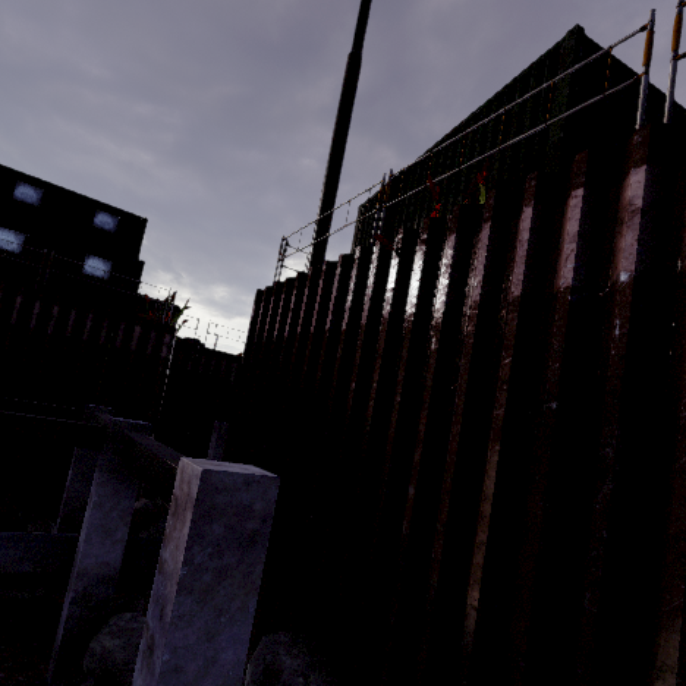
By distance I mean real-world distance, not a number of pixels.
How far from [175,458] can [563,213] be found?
4.51 m

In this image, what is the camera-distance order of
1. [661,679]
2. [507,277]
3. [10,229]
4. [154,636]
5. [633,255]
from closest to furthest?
[661,679] → [154,636] → [633,255] → [507,277] → [10,229]

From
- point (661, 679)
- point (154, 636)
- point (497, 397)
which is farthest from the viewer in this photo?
point (497, 397)

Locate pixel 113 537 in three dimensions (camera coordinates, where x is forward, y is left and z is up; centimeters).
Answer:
(728, 363, -308)

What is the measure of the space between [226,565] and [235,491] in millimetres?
518

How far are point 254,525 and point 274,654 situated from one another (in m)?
2.86

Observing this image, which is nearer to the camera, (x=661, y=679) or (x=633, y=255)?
(x=661, y=679)

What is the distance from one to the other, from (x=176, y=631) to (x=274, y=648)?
2.76 m

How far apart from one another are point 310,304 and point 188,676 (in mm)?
5997

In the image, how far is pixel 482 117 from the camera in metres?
7.48

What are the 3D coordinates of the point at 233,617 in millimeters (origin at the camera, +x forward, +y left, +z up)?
(3238, 782, -1975)

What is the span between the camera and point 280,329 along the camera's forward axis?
29.7 ft

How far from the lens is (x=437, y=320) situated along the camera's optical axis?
526 centimetres

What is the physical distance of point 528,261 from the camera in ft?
14.6

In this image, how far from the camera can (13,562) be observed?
8175 millimetres

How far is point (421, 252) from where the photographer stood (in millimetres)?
5836

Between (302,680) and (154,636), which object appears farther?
(302,680)

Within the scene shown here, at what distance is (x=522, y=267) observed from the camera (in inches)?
175

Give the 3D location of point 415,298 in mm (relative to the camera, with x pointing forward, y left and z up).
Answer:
(5698, -882, 529)

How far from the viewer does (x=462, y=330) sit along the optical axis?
509 centimetres

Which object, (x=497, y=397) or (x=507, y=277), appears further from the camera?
(x=507, y=277)

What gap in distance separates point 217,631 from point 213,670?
0.27 meters

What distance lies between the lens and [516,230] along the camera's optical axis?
4826mm
